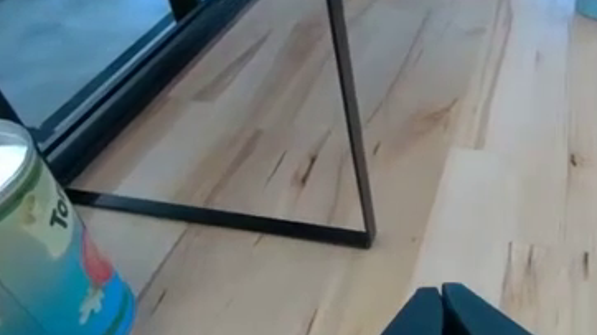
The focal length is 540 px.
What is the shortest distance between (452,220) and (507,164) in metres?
0.055

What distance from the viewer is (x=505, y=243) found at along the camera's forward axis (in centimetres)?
25.5

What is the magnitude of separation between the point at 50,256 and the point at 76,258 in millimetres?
14

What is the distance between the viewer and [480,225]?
267 mm

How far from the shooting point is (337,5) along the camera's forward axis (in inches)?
7.73

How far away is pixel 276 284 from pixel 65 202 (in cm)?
9.9

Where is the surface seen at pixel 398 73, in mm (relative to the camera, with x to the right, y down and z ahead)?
(74, -68, 391)

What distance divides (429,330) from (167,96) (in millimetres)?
370

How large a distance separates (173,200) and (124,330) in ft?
0.295

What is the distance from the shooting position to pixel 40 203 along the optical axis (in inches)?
8.35

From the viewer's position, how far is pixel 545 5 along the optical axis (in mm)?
433

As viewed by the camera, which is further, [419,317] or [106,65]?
[106,65]

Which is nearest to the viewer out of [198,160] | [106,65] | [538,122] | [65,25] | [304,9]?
[538,122]

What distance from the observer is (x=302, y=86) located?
40.1 centimetres

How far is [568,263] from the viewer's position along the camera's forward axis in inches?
9.38

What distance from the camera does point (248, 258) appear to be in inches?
11.13

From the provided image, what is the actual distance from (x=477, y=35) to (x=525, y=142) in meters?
0.138

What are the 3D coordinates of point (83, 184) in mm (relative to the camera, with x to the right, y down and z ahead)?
(-131, 11, 356)

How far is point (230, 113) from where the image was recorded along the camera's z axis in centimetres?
39.0

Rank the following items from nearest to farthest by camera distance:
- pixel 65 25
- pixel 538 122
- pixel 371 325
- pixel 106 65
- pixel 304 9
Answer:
1. pixel 371 325
2. pixel 538 122
3. pixel 304 9
4. pixel 106 65
5. pixel 65 25

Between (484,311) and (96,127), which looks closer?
(484,311)

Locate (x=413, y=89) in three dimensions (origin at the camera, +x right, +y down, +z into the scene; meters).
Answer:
(0.081, -0.054, 0.373)

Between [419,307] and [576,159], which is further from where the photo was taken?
[576,159]
